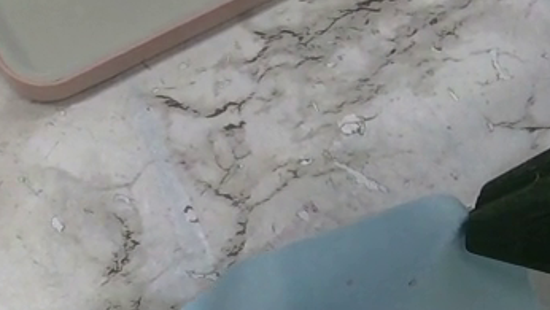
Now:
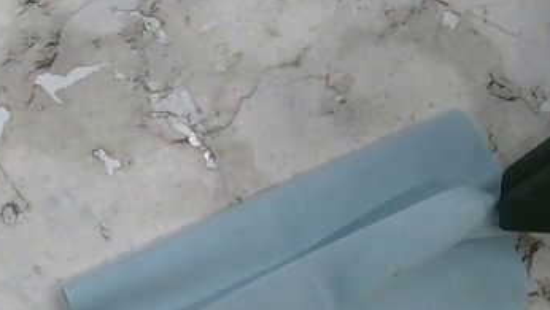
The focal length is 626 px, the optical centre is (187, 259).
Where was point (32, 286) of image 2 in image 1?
out of view
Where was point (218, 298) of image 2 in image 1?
out of view
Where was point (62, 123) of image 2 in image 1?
out of view
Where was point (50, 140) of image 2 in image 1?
out of view
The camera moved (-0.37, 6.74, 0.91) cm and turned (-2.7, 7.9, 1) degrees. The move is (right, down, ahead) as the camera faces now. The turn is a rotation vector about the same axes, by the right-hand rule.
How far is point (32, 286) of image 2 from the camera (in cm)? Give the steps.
Same point in image 1: out of view, so can't triangulate
Estimated depth ≈ 16.4 cm
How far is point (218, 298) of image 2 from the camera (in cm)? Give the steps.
Same point in image 1: out of view, so can't triangulate
Estimated depth ≈ 17.6 cm
